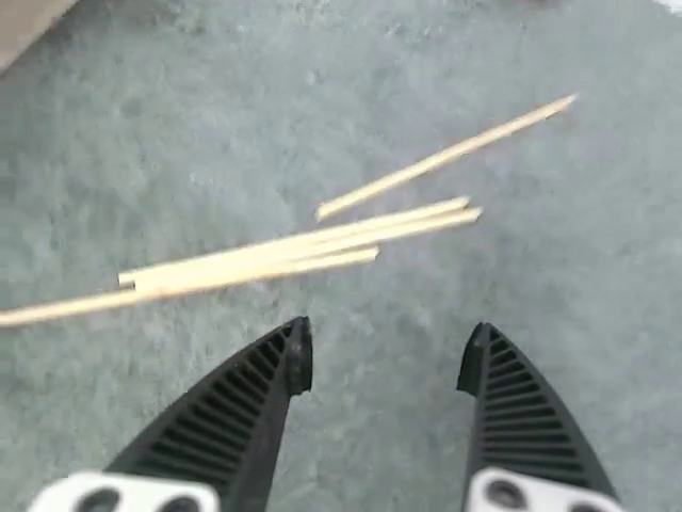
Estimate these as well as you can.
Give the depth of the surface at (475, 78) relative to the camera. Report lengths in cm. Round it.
29 cm

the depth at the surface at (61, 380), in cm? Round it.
22 cm

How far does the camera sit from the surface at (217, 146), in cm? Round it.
26 cm

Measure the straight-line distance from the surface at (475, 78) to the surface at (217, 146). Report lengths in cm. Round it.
16 cm

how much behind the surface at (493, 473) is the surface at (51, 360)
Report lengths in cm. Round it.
15 cm

